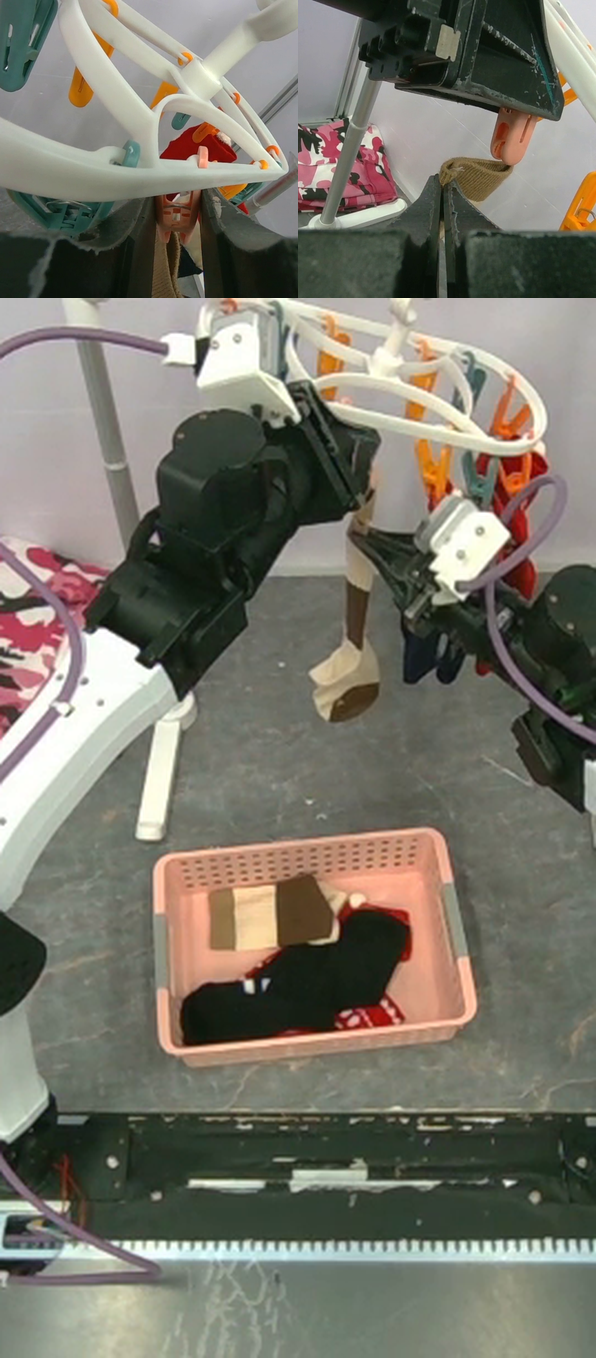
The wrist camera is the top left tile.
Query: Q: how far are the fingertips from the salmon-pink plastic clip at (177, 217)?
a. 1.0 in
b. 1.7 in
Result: a
